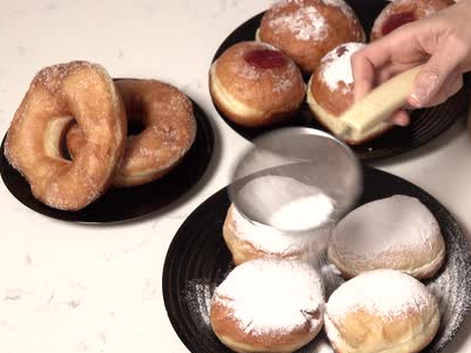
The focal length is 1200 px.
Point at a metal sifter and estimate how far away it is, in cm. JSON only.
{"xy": [313, 160], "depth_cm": 81.1}
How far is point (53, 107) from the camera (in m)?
0.869
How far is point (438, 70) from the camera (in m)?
0.778
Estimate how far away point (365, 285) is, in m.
0.766
